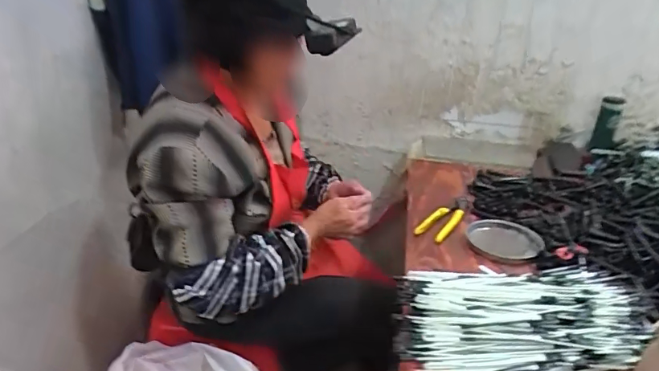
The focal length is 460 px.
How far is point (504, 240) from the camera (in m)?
0.86
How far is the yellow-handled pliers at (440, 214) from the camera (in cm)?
94.3
